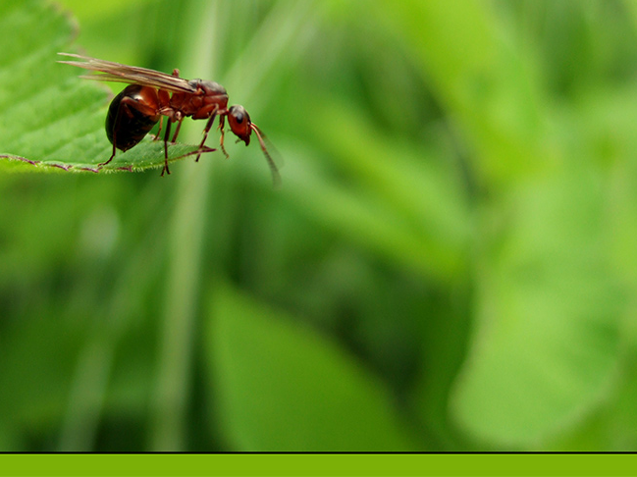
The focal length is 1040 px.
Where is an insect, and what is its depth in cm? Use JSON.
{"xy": [169, 104], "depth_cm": 6.5}
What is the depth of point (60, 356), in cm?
9.2
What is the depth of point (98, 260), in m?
0.096
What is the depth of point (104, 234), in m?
0.097
